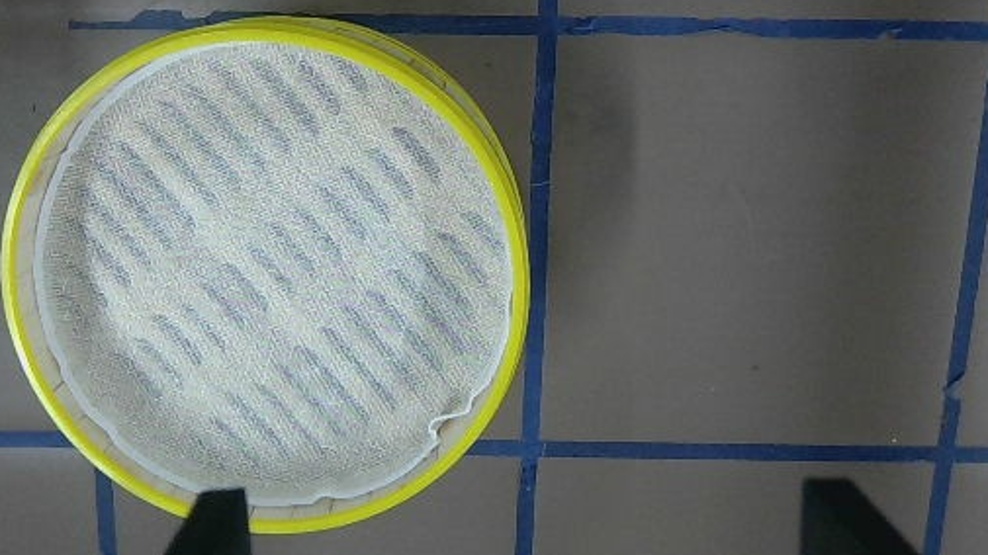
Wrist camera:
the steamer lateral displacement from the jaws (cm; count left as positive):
+9.3
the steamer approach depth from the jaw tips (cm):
24.8
